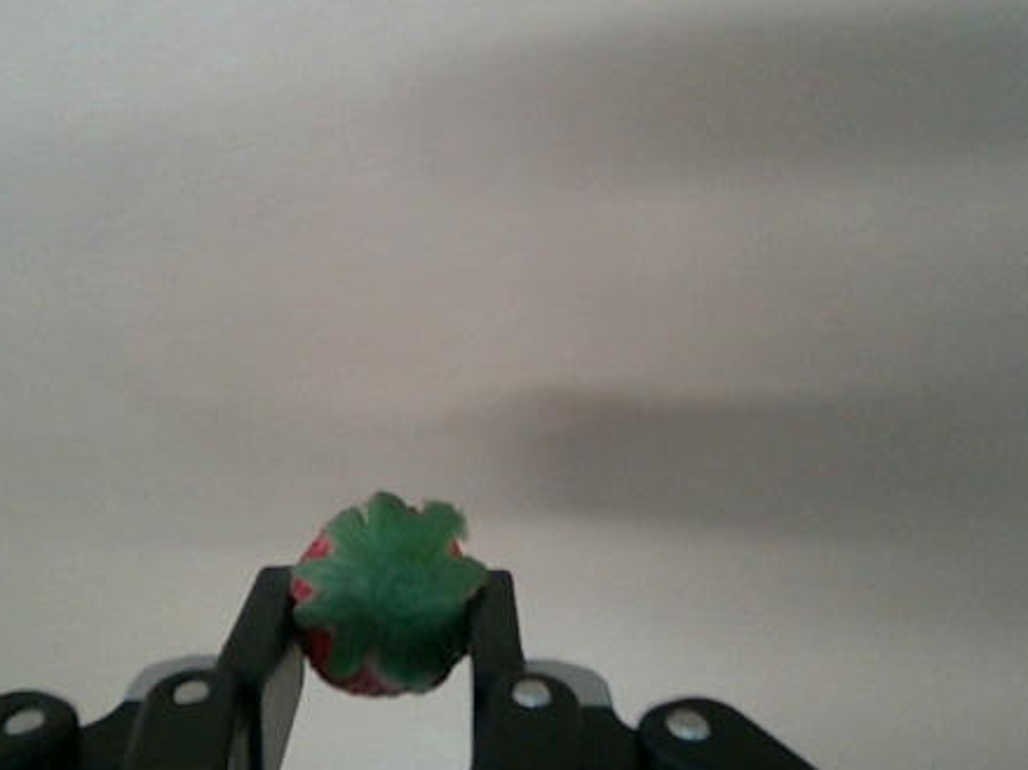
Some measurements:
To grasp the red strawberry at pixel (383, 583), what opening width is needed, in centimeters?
2.9
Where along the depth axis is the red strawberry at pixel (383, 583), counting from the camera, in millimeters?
139
